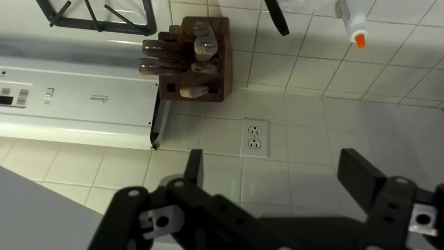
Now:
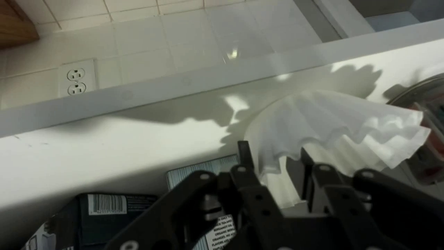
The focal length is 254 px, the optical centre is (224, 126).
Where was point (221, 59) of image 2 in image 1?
[370, 154]
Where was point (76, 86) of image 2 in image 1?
[254, 140]
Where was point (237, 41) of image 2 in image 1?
[387, 141]
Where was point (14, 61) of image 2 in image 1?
[211, 105]
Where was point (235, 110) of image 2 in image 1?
out of view
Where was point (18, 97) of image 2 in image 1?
[212, 135]
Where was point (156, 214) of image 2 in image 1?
on the gripper
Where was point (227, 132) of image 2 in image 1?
out of view
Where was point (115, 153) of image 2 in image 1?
out of view
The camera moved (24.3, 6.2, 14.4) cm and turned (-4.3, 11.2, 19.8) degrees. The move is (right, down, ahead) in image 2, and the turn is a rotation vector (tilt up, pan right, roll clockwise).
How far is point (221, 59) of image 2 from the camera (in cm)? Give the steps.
Match in image 1: (370, 154)
Lens distortion: small
Without the rotation = (370, 154) rotated by (4.3, -11.2, -19.8) degrees = (309, 95)
Disparity in x = 309 - 221 = 88 px
Pixels from centre = 309 - 224 = 85 px
Depth = (focal length * move right - pixels from centre * move ahead) / disparity = (254 * 24.3 - 85 * 14.4) / 88 = (6172.2 - 1224) / 88 = 4948.2 / 88 = 56.2 cm
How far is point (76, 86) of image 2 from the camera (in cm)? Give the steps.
Match in image 1: (254, 140)
Lens distortion: small
Without the rotation = (254, 140) rotated by (4.3, -11.2, -19.8) degrees = (205, 119)
Disparity in x = 205 - 76 = 129 px
Pixels from centre = 205 - 224 = -19 px
Depth = (focal length * move right - pixels from centre * move ahead) / disparity = (254 * 24.3 - (-19) * 14.4) / 129 = (6172.2 - (-273.6)) / 129 = 6445.8 / 129 = 50.0 cm
